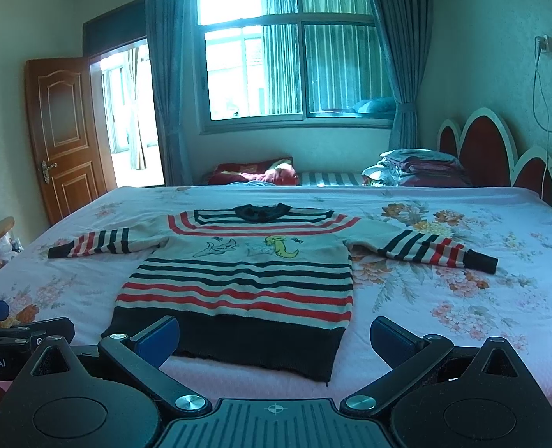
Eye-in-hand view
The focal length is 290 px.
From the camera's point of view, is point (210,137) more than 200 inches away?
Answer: No
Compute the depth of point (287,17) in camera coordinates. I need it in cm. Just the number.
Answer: 193.2
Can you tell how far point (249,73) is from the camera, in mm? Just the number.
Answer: 2225
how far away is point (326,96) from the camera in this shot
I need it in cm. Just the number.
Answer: 221.2
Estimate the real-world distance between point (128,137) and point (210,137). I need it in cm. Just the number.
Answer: 233.5
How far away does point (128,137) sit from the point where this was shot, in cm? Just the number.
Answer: 385.4
